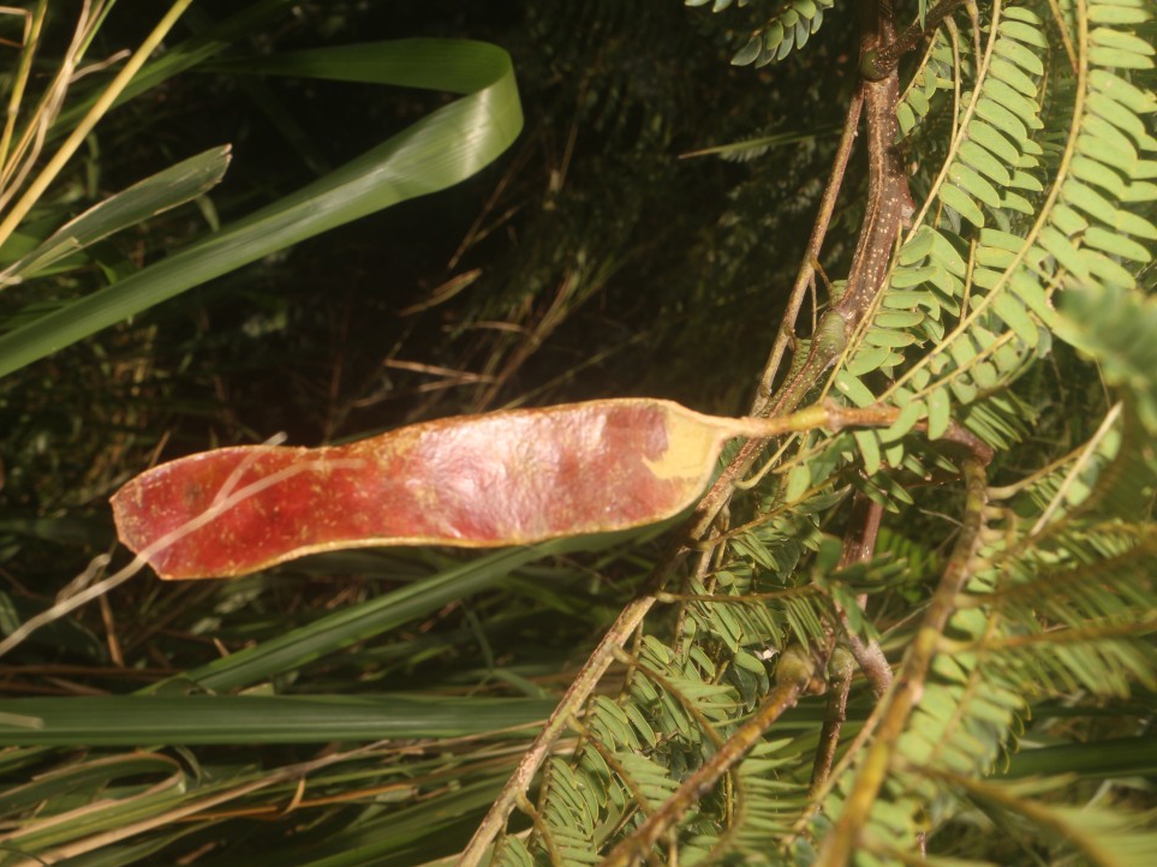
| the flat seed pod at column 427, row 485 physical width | 1.5 cm |
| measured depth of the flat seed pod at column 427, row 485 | 18.7 cm |
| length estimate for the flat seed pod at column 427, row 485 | 8.3 cm |
